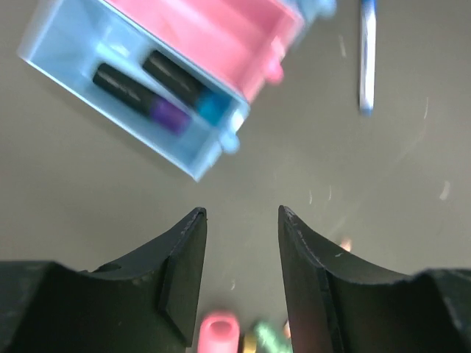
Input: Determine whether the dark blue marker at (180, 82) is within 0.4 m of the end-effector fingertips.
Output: Yep
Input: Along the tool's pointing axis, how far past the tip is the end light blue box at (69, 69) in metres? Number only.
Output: 0.171
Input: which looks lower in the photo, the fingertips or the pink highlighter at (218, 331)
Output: The pink highlighter at (218, 331)
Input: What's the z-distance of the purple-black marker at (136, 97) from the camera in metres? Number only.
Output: 0.279
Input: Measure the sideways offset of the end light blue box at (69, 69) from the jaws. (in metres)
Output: 0.165 to the left
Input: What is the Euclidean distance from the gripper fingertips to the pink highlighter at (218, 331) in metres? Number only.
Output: 0.209
